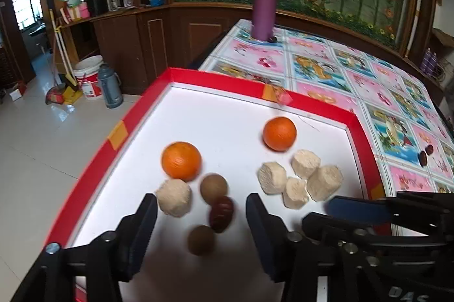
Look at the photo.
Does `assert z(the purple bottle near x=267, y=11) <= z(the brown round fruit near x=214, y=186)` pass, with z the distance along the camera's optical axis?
no
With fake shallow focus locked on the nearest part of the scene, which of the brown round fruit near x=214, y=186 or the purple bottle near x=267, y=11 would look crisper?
the brown round fruit
